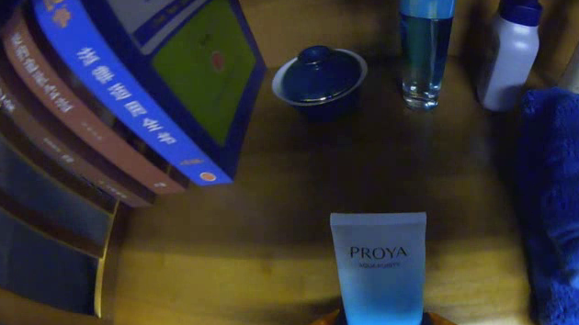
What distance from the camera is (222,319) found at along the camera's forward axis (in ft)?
0.597

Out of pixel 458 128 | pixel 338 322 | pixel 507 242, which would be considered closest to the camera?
pixel 338 322

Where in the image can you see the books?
(133, 69)

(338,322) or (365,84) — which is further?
(365,84)

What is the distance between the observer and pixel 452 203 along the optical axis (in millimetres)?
176

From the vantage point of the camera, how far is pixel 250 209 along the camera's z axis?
0.225m

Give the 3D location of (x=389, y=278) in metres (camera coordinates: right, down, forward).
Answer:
(0.037, 0.053, 0.106)

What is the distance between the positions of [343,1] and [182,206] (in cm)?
24.6

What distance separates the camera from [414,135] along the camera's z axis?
0.717ft

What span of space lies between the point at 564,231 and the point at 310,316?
156 millimetres

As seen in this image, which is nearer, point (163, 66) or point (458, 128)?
point (163, 66)

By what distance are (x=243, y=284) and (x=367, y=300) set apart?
0.364ft

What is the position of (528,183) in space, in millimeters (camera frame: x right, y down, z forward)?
(140, 10, 138)

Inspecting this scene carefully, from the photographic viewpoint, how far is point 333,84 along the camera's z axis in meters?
0.213

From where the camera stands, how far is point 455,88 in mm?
234

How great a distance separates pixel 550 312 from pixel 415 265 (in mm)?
90

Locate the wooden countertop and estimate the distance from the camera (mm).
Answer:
(225, 271), 203 mm

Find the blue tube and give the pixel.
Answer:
[381, 308]

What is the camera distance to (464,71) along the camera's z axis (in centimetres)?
24.4

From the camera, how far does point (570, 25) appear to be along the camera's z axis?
170 mm
